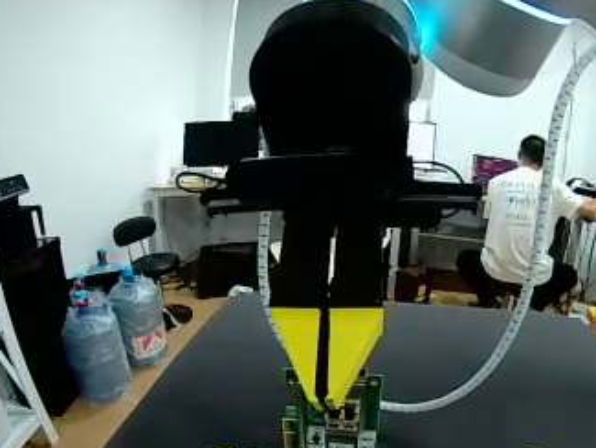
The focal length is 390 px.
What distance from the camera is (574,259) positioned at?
2.160 metres

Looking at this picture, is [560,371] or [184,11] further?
[184,11]

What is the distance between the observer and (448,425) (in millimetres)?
353

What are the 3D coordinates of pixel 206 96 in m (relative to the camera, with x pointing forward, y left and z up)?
(3.183, 0.819, 1.125)

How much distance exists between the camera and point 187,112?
3.086 meters

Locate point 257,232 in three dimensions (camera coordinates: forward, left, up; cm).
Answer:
(313.0, 32.6, -6.0)

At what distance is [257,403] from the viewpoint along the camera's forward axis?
16.23 inches

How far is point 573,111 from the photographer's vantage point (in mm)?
2410

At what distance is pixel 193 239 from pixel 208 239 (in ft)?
0.467

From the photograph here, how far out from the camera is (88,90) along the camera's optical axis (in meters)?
2.010

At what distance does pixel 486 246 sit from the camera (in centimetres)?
188.2

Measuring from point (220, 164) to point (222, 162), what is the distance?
0.78 inches

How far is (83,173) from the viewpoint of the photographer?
6.750ft

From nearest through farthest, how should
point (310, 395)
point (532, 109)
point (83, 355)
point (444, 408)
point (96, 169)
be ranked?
point (310, 395)
point (444, 408)
point (83, 355)
point (96, 169)
point (532, 109)

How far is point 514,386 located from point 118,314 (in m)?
1.705

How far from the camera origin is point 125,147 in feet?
7.940

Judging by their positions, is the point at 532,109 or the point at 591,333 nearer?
the point at 591,333

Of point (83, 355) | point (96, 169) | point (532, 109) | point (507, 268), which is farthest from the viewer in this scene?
point (532, 109)

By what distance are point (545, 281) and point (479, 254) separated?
1.391 feet

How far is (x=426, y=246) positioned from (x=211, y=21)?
8.684 feet

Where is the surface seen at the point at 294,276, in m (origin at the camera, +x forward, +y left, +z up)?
(0.161, 0.002, -0.022)

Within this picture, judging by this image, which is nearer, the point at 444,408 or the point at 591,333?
the point at 444,408

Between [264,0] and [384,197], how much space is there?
3379 mm
